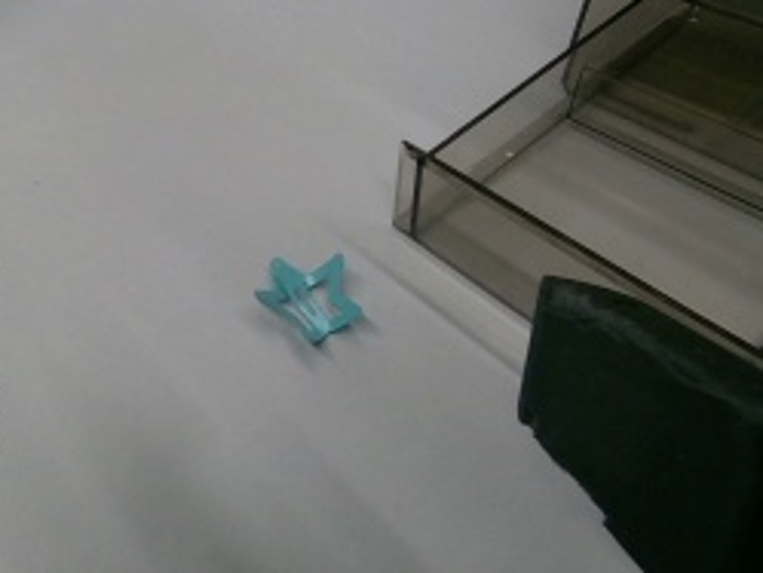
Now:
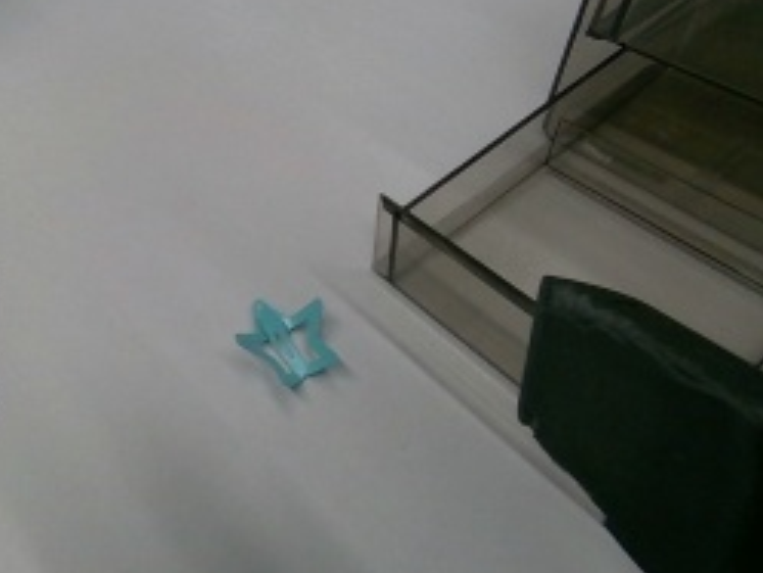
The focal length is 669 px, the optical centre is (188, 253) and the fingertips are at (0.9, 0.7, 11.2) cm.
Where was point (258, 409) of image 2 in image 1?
[279, 367]
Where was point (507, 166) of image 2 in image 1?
[526, 121]
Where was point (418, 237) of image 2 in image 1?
[445, 185]
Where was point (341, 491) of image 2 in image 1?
[370, 447]
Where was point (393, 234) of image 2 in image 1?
[416, 186]
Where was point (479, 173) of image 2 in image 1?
[498, 126]
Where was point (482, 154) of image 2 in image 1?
[499, 104]
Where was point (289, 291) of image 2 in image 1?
[308, 248]
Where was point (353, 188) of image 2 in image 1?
[369, 146]
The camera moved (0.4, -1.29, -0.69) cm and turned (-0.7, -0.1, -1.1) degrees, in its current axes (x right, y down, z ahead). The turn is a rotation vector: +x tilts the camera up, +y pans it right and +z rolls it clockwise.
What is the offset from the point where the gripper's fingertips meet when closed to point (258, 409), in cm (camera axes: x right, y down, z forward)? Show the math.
Match in image 1: (279, 367)
Lens distortion: small
Without the rotation = (279, 367) rotated by (0.7, 0.1, 1.1) degrees = (278, 360)
Disparity in y = 360 - 409 = -49 px
Pixels from centre = 360 - 253 = 107 px
Depth = (focal length × move down - pixels from centre × move ahead) / disparity = (669 × (-1.29) - 107 × (-0.69)) / (-49) = (-863.01 - (-73.83)) / (-49) = -789.18 / (-49) = 16.1 cm
Right of the camera = (x - centre x) × depth / focal length = (258 - 188) × 16.1 / 669 = 1.7 cm
Down from the camera = (y - centre y) × depth / focal length = (409 - 253) × 16.1 / 669 = 3.8 cm
From the fingertips = (right, down, depth) - fingertips = (1.7, 3.8, 16.1) - (0.9, 0.7, 11.2) = (0.8, 3.1, 4.9) cm
Would closing now pinch that exact spot? no
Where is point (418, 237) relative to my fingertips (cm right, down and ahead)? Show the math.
Match in image 1: (445, 185)
Lens distortion: small
Without the rotation = (445, 185) rotated by (0.7, 0.1, 1.1) degrees = (448, 182)
Disparity in y = 182 - 237 = -55 px
Pixels from centre = 182 - 253 = -71 px
Depth = (focal length × move down - pixels from centre × move ahead) / disparity = (669 × (-1.29) - (-71) × (-0.69)) / (-55) = (-863.01 - 48.99) / (-55) = -912 / (-55) = 16.6 cm
Right of the camera = (x - centre x) × depth / focal length = (418 - 188) × 16.6 / 669 = 5.7 cm
Down from the camera = (y - centre y) × depth / focal length = (237 - 253) × 16.6 / 669 = -0.4 cm
From the fingertips = (right, down, depth) - fingertips = (5.7, -0.4, 16.6) - (0.9, 0.7, 11.2) = (4.8, -1.1, 5.4) cm
Would closing now pinch that exact spot? no
